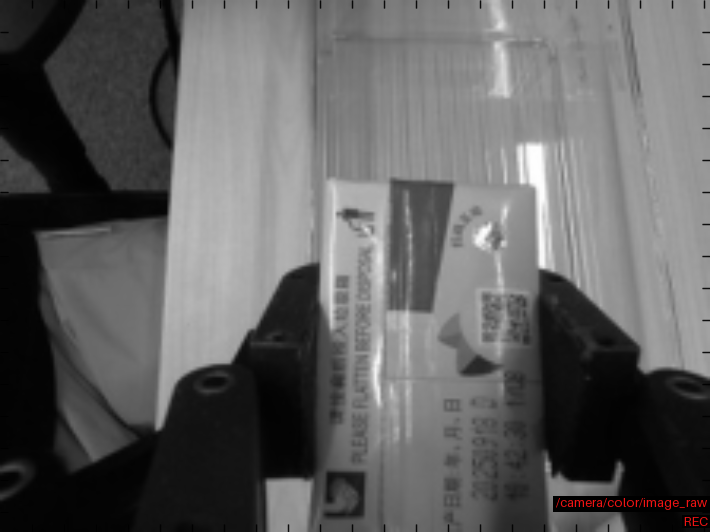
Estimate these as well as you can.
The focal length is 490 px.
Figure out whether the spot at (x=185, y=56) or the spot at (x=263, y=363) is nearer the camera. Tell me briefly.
The spot at (x=263, y=363).
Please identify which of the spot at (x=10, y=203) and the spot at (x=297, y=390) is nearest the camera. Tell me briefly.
The spot at (x=297, y=390), I think.
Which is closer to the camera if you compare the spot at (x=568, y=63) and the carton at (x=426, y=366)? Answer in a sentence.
The carton at (x=426, y=366) is closest.
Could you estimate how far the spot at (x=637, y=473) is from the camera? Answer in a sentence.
The camera is 6.3 cm from the spot at (x=637, y=473).
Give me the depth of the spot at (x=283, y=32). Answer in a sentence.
That's 31.5 cm.
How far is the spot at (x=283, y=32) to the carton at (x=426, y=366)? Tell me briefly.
approx 29.7 cm
